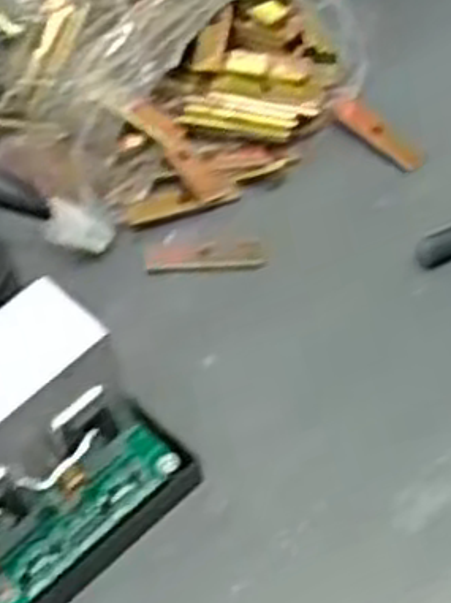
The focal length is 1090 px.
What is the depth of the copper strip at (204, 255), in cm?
35.5
